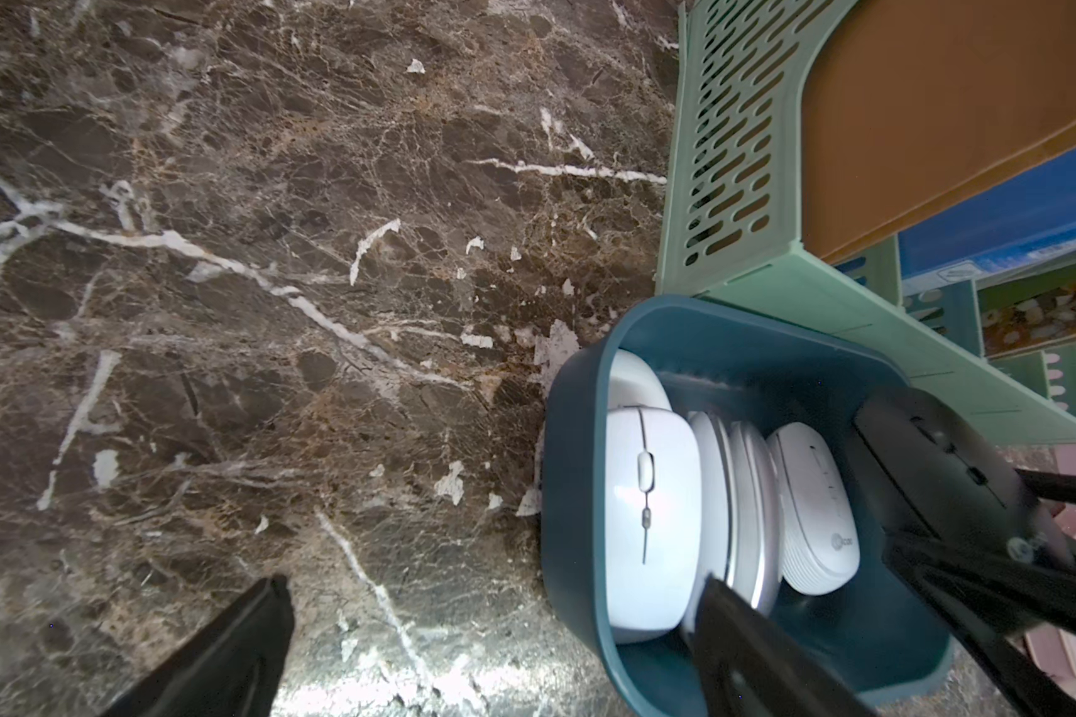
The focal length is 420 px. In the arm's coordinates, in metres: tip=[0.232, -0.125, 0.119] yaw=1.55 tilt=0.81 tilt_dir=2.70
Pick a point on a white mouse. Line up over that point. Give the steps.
White mouse: pixel (651, 478)
Spot straight below the gripper: (395, 539)
Offset right in the picture ≈ 0.096 m
Offset up in the picture ≈ 0.025 m
Picture right, in the arm's axes = (cos(yaw), sin(yaw)) = (cos(1.55), sin(1.55)) = (0.021, 1.000)
Picture up, in the arm's axes = (-sin(yaw), cos(yaw)) = (-1.000, 0.021)
Move = offset right * picture right + offset up * picture up = 0.096 * (0.021, 1.000) + 0.025 * (-1.000, 0.021) = (-0.023, 0.097) m
Target = tip + move = (0.232, -0.125) + (-0.023, 0.097) = (0.209, -0.028) m
Distance to move = sqrt((-0.023)^2 + 0.097^2) = 0.100 m
Lined up before the move (within 0.02 m)? 0.100 >= 0.02, so no
